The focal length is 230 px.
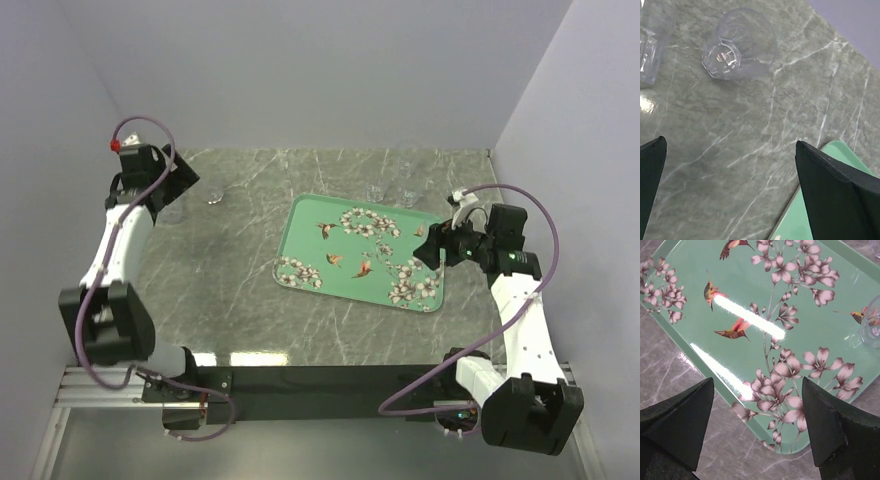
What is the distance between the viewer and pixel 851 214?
0.078m

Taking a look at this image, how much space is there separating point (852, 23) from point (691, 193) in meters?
0.430

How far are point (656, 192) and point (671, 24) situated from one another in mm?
262

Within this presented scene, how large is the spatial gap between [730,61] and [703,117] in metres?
0.099

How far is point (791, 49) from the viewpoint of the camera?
1.372ft

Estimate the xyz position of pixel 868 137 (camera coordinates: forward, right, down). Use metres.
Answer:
(0.536, 0.244, 0.039)

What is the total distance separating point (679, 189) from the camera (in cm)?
31.9

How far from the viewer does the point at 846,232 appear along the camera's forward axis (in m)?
0.082

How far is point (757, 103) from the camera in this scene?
0.383 metres

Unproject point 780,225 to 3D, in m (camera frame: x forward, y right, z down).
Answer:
(0.403, 0.034, 0.185)

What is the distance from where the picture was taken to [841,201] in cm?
8.5

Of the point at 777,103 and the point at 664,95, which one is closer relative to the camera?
the point at 664,95

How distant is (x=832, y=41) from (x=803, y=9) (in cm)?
8.9

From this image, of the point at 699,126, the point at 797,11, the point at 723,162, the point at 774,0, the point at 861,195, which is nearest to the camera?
the point at 861,195

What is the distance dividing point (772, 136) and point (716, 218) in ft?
0.535

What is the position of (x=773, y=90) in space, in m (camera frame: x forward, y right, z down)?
(0.400, 0.023, -0.051)

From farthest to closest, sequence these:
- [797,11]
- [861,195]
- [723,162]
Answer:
[797,11] → [723,162] → [861,195]

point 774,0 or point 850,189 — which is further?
point 774,0

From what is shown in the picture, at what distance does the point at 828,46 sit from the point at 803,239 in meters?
0.377

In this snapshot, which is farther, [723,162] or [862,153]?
[862,153]

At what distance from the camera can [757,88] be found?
0.383 m

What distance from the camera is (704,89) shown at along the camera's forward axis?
0.336m

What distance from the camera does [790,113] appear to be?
42.0cm
